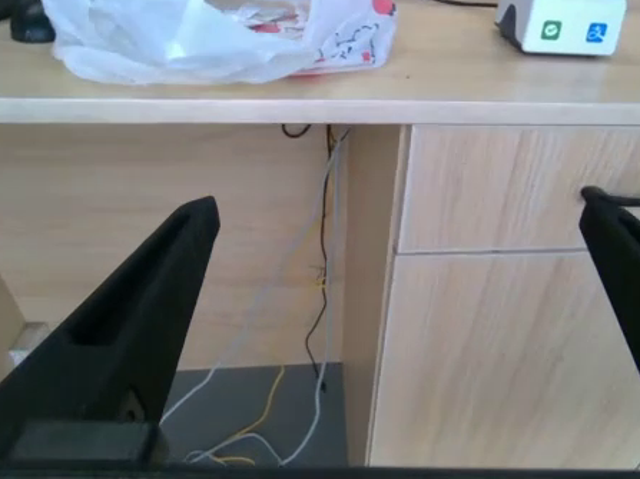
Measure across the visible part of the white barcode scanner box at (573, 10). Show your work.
Physical span ≈ 12.3 cm
Edge pixels: (499, 7), (625, 13)
Span in pixels = sqrt((625 - 499)^2 + (13 - 7)^2) = 126 px
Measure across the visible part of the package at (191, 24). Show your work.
Physical span ≈ 28.0 cm
Edge pixels: (53, 24), (395, 24)
Span in pixels = 395 - 53 = 342 px
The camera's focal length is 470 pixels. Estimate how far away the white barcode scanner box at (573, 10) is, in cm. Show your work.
Depth = focal length * physical span / span in pixels = 470 * 12.3 / 126 = 45.9 cm
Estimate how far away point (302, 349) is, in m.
1.21
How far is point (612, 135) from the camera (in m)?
0.39
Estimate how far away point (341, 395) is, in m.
1.15
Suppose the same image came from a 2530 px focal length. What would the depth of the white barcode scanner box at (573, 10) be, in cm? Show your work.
Depth = focal length * physical span / span in pixels = 2530 * 12.3 / 126 = 247.0 cm
